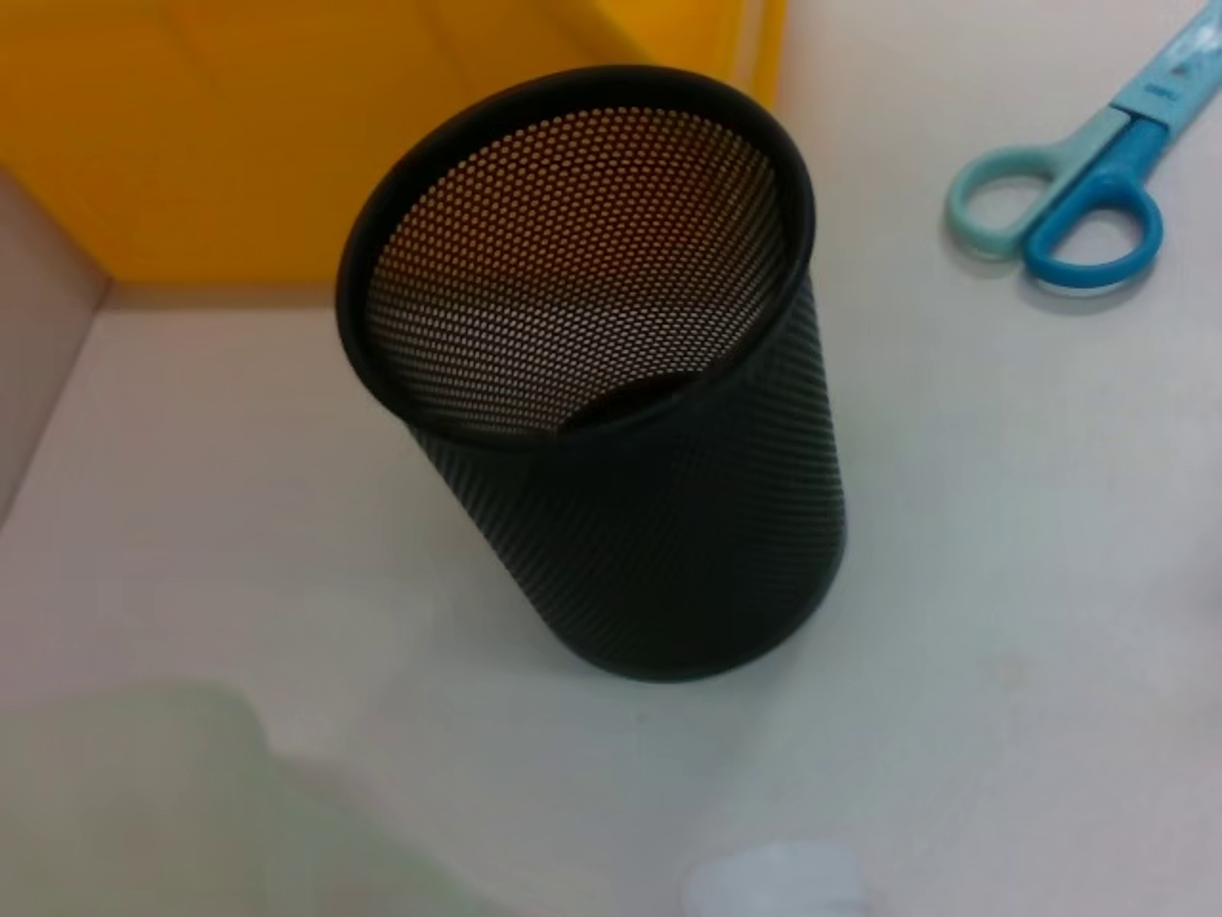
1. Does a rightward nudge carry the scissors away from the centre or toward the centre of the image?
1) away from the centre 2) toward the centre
1
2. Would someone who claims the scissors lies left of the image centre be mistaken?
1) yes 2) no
1
